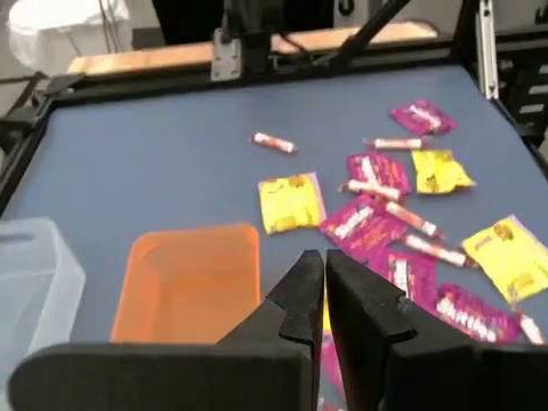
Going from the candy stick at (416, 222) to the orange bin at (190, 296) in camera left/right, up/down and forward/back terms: 10.0 in left, 3.1 in down and 1.3 in back.
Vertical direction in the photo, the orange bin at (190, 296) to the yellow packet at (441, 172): up.
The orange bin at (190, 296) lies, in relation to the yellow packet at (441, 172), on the left side of it in the image.
